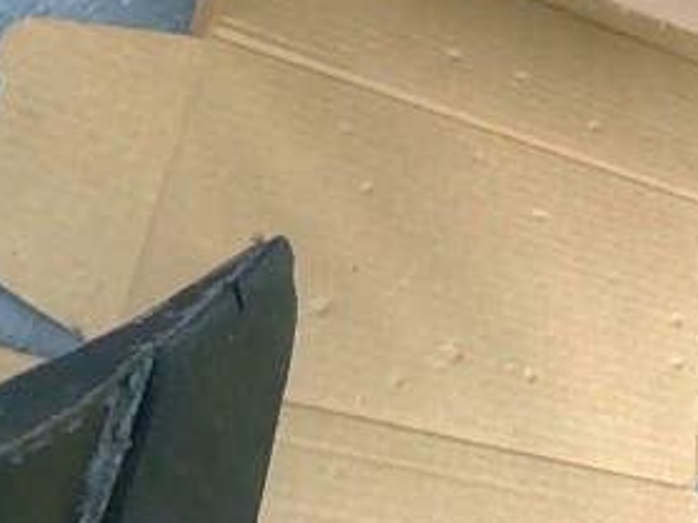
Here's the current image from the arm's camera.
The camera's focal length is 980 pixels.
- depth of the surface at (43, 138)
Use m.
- The depth is 0.249 m.
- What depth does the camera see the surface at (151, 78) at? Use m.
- Around 0.265 m.
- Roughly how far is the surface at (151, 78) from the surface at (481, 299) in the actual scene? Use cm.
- Straight line: 10.8 cm.
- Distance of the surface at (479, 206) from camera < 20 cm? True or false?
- False
